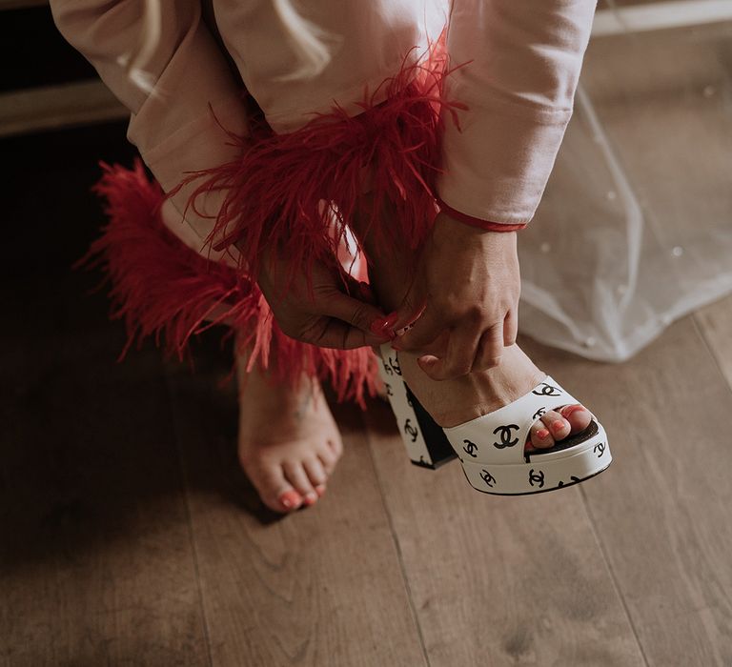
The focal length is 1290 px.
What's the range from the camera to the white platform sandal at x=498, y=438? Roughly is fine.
Approximately 116 cm.
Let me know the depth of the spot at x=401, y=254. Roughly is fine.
Approximately 117 cm.
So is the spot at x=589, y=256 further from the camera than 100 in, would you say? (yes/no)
No.
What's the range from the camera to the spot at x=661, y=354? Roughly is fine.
Approximately 149 cm.
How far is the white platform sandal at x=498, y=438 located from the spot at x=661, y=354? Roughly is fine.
Approximately 40 cm.
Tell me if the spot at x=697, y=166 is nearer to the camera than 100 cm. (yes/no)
No.
